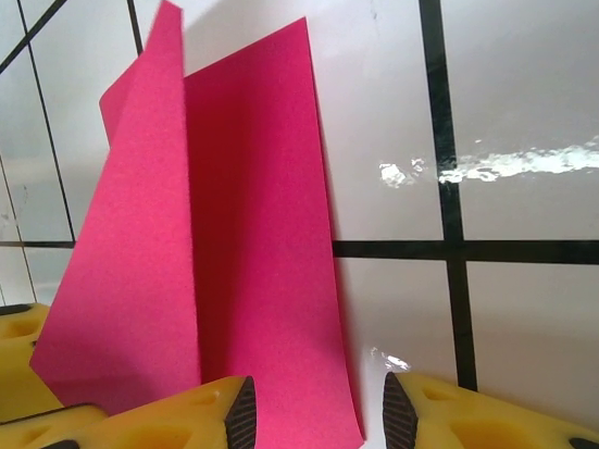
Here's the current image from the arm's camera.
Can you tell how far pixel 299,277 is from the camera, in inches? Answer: 4.2 inches
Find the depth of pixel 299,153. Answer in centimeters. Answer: 10.1 centimeters
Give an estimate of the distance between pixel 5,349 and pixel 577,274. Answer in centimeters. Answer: 15.1 centimeters
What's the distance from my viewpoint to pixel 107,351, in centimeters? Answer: 12.3 centimeters
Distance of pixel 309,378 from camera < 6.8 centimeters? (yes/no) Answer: no
